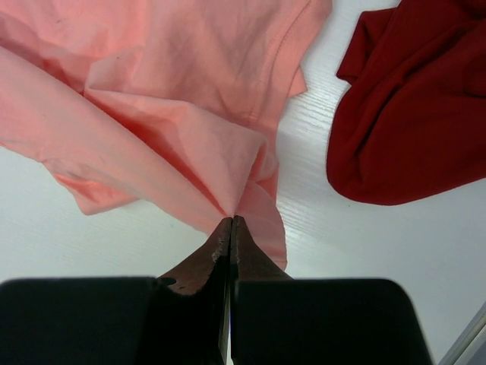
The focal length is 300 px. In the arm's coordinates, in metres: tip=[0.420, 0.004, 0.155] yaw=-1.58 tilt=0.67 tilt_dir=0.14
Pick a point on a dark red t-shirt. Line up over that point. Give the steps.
Dark red t-shirt: at (410, 114)
Where the gripper would land: (239, 210)
Error right in the image: about 0.117 m
Error up in the image: about 0.053 m
Image right, in the arm's axes = (cos(yaw), sin(yaw)) = (cos(-1.58), sin(-1.58)) = (-0.009, -1.000)
Image up, in the arm's axes = (-sin(yaw), cos(yaw)) = (1.000, -0.009)
Move = error right * image right + error up * image up = 0.117 * (-0.009, -1.000) + 0.053 * (1.000, -0.009) = (0.052, -0.117) m
New position = tip + move = (0.420, 0.004) + (0.052, -0.117) = (0.472, -0.113) m
Length of the move = sqrt(0.052^2 + (-0.117)^2) = 0.128 m
Lined up already (within 0.02 m)? 0.128 >= 0.02, so no
